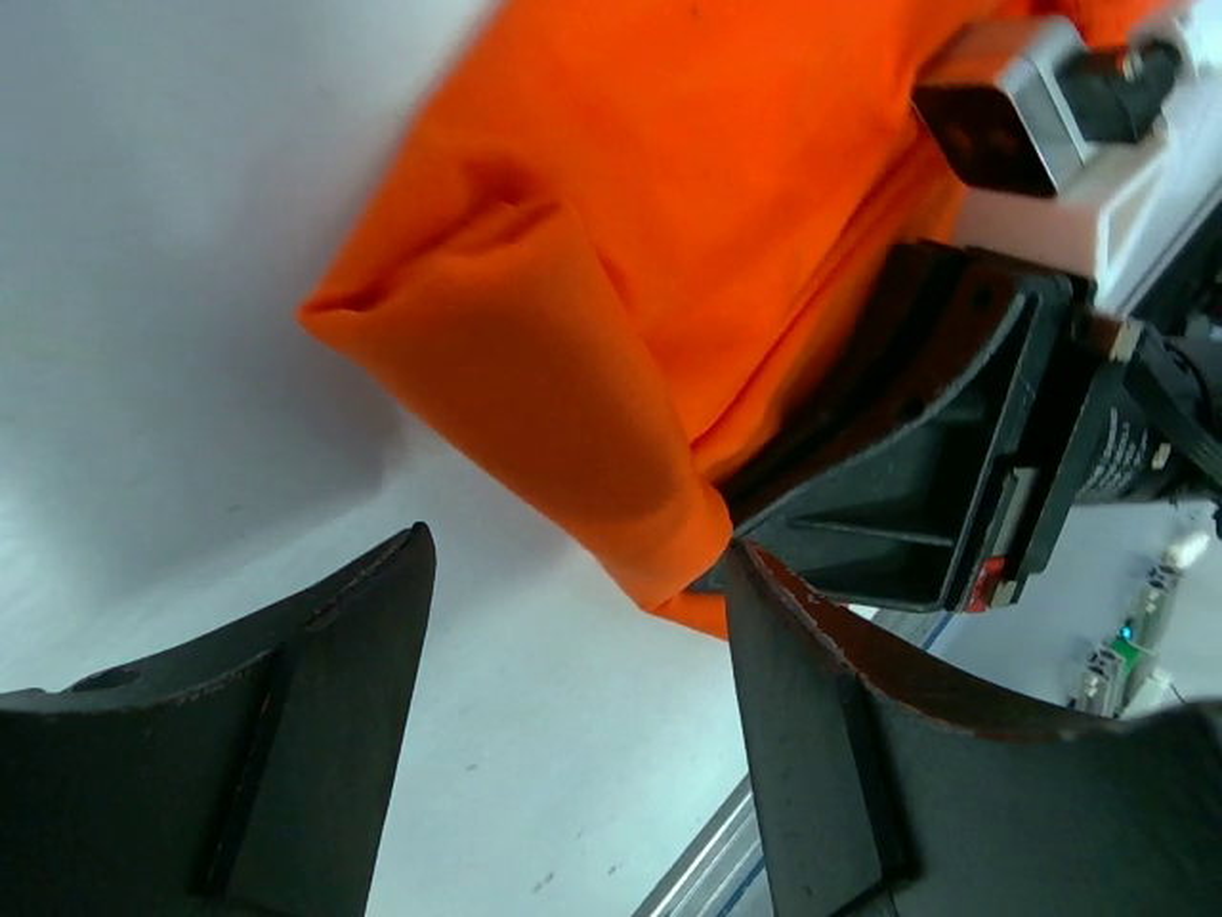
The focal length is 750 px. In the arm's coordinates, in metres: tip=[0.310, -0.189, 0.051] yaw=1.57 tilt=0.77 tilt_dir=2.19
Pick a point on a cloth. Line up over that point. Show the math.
Cloth: at (625, 234)
Going straight down, the gripper lands at: (516, 505)
Gap right in the picture ~ 0.038 m
Gap up in the picture ~ 0.054 m
Picture right, in the arm's axes = (cos(yaw), sin(yaw)) = (cos(1.57), sin(1.57)) = (0.001, 1.000)
Picture up, in the arm's axes = (-sin(yaw), cos(yaw)) = (-1.000, 0.001)
Move = gap right * picture right + gap up * picture up = 0.038 * (0.001, 1.000) + 0.054 * (-1.000, 0.001) = (-0.054, 0.038) m
Target = tip + move = (0.310, -0.189) + (-0.054, 0.038) = (0.256, -0.151) m
Length of the move = sqrt((-0.054)**2 + 0.038**2) = 0.066 m
Already lined up (within 0.02 m)? 0.066 >= 0.02, so no
